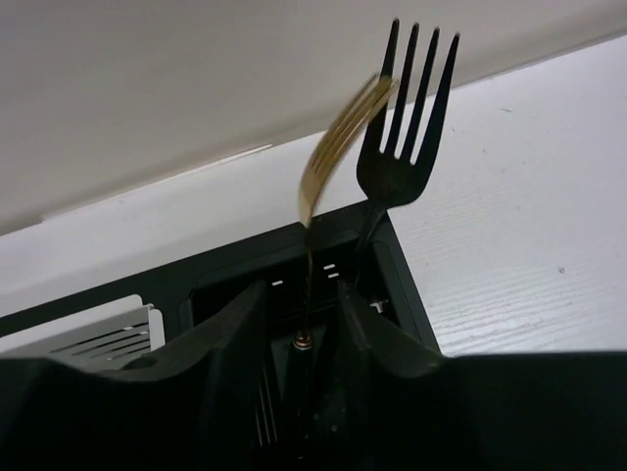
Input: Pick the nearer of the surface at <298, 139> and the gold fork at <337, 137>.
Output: The gold fork at <337, 137>.
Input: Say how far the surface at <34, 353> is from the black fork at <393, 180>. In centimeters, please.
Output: 16.9 centimetres.
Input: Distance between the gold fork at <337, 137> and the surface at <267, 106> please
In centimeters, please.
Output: 20.7 centimetres.
